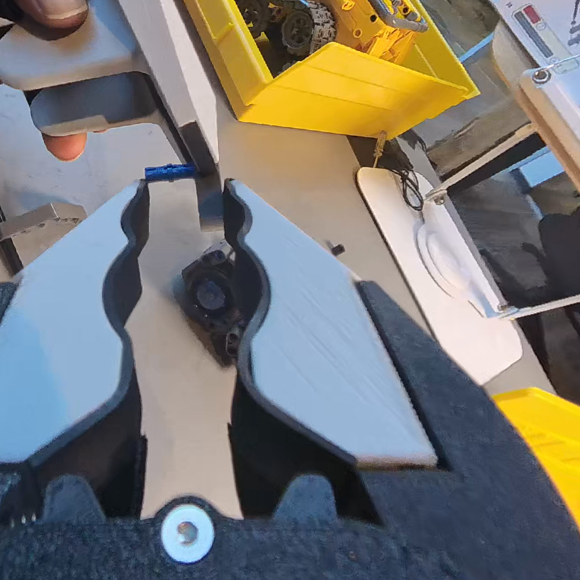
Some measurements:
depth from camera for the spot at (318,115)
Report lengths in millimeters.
426
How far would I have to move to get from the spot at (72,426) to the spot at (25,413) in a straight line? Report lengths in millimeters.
8
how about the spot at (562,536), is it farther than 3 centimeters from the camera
Yes.
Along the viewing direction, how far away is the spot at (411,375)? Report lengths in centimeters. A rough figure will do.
8
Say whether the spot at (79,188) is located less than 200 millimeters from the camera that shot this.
No.
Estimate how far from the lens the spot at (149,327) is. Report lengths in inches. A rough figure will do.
10
